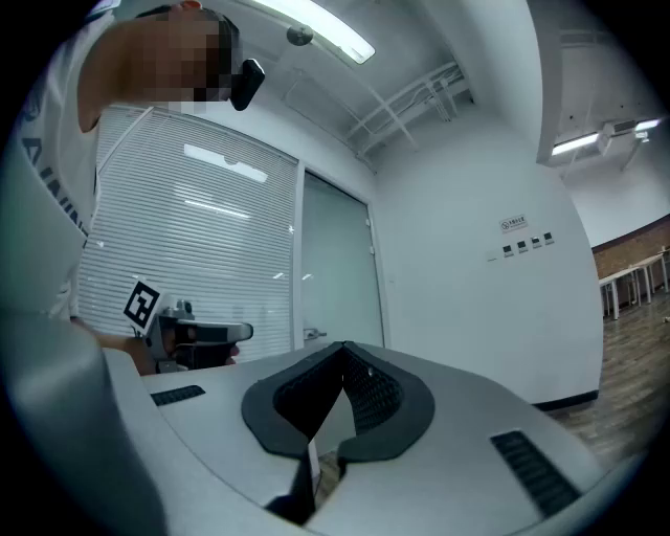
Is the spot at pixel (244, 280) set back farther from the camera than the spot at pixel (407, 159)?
nope
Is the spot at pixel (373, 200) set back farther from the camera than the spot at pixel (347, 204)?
yep
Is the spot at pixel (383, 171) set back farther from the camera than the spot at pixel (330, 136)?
yep
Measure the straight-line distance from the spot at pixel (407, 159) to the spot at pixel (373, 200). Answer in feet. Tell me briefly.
Somewhere around 2.5 feet.
